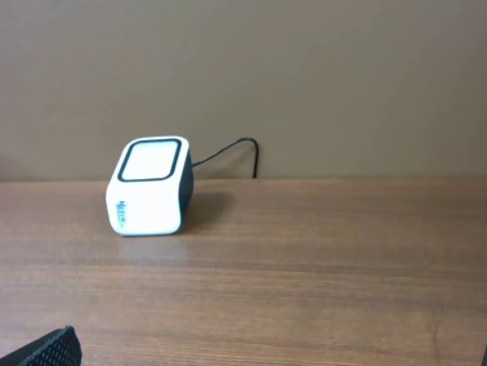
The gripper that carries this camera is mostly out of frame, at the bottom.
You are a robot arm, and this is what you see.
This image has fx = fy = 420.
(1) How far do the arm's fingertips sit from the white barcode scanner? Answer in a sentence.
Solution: The gap between the jaw tips and the white barcode scanner is about 43.2 centimeters.
